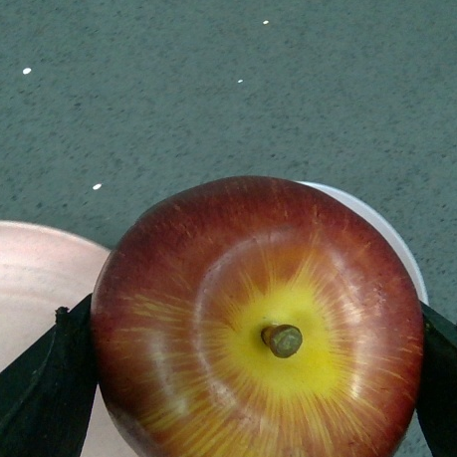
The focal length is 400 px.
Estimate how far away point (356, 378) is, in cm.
7.5
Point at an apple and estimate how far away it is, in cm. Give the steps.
Position in the image: (258, 322)
Edge pixels: (91, 324), (422, 324)
Span in pixels = 422 − 91 = 331 px
True span ≈ 6.9 cm
Depth = focal length × true span ÷ span in pixels = 400 × 6.9 ÷ 331 = 8.3 cm
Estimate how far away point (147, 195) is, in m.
0.246
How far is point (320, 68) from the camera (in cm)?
32.5
